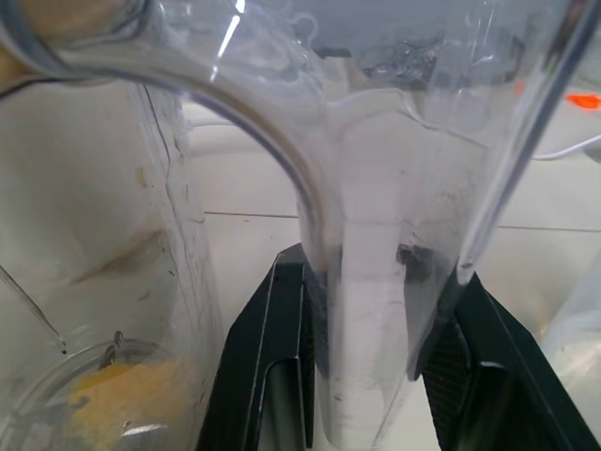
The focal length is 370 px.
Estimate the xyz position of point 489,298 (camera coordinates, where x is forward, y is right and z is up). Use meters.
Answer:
(0.071, 0.037, -0.014)

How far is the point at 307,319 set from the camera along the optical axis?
0.066 m

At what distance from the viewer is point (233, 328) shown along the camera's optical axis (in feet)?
0.211

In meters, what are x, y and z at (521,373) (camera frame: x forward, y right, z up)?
(0.059, 0.036, -0.024)

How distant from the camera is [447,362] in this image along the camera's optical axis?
6.6 centimetres

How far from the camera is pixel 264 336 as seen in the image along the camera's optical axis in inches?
2.43

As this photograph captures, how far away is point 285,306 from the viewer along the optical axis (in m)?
0.067

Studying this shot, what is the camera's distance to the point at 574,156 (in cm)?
31.6

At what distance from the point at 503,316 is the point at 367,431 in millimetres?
47

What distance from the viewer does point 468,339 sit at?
62mm

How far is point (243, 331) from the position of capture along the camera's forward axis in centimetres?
6.3

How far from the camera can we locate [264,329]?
0.207 ft

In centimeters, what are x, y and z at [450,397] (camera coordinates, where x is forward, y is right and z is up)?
(6.6, 2.8, -3.1)
